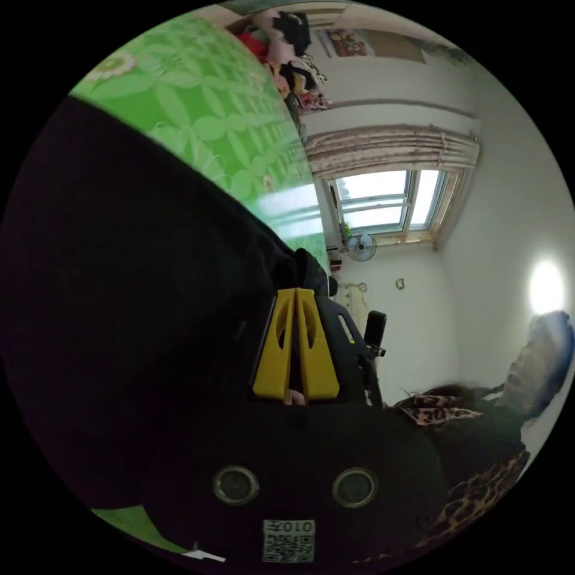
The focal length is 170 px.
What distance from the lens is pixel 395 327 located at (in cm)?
324.3

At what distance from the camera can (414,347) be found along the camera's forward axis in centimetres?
296.6

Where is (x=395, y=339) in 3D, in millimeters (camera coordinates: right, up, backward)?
(2316, -992, -3171)

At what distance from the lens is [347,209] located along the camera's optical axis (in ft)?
10.336

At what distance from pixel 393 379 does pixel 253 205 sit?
4.049 m

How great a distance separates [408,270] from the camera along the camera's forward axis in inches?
135.28

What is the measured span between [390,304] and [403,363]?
1.345 metres

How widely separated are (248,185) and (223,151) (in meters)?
0.068

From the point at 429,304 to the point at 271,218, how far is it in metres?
4.269

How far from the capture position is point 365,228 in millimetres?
3699

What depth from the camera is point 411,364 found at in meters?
2.895

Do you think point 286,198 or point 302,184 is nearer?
point 286,198

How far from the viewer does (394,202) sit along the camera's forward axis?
9.153ft

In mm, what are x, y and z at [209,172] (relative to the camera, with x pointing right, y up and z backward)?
(-88, 134, -145)

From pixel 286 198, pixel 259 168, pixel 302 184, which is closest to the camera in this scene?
pixel 259 168

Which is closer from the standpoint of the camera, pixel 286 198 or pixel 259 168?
pixel 259 168

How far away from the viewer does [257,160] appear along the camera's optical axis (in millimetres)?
247

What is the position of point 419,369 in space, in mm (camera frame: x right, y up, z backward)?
(2828, -1624, -2793)

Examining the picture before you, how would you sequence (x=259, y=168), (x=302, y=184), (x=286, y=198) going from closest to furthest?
(x=259, y=168), (x=286, y=198), (x=302, y=184)

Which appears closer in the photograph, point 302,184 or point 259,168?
point 259,168

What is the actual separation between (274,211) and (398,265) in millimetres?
4249

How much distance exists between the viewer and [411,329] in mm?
3092

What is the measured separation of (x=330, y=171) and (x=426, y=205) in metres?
2.485
